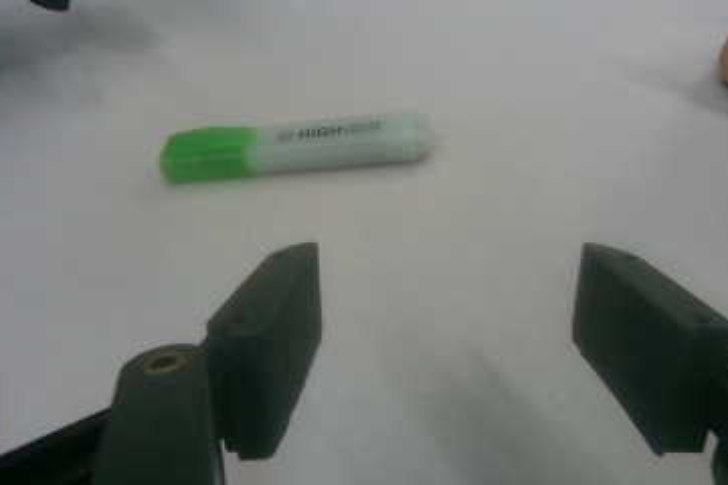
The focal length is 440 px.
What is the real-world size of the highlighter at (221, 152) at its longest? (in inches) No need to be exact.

5 inches.

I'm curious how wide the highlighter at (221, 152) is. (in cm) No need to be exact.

2 centimetres.

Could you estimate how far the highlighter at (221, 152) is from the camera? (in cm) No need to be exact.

19 centimetres.

